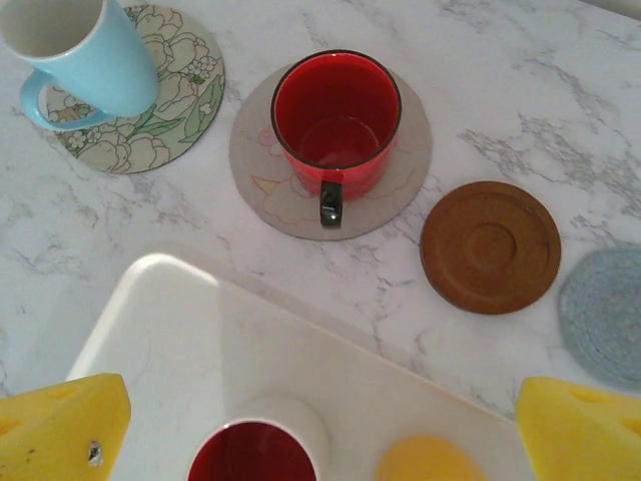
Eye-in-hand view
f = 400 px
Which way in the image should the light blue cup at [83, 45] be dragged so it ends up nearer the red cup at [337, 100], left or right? right
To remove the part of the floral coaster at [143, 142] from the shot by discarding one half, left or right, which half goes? left
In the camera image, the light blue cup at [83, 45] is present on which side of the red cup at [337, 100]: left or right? left
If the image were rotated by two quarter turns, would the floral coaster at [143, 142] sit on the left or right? right
